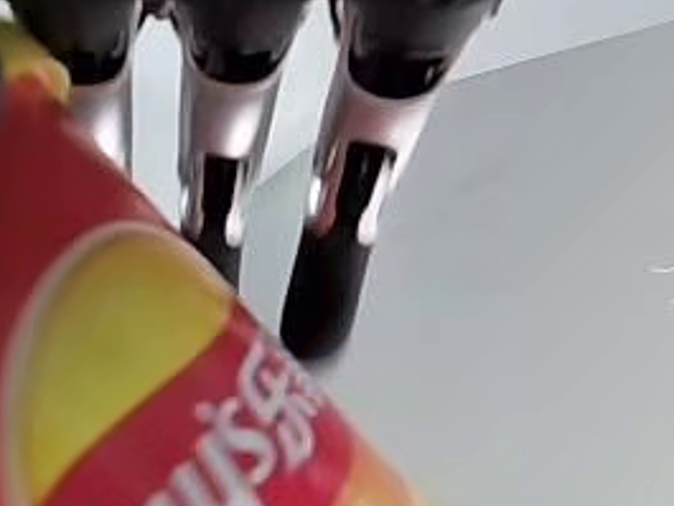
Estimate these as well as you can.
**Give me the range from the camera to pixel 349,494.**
~3.4 in.

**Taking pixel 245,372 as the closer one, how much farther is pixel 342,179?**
~2.6 in.

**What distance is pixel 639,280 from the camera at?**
~27.1 in.

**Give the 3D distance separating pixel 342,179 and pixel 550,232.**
~24.8 in.

